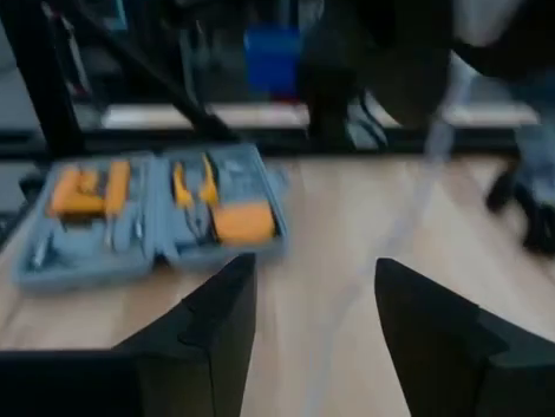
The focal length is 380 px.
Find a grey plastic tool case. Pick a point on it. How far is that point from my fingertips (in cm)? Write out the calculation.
Where the fingertips would meet: at (319, 271), depth ≈ 10.9 cm
Grey plastic tool case: at (98, 265), depth ≈ 33.3 cm
Forward = object depth − fingertip depth = 33.3 − 10.9 = 22.4 cm
Right of the fingertips ≈ -17.2 cm
Down from the fingertips ≈ 3.3 cm
Straight-line distance = √(forward² + right² + down²) = √(22.4² + (-17.2)² + 3.3²) = 28.4 cm
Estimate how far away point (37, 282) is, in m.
0.318
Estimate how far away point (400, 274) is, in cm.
9.1
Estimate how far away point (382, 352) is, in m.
0.294
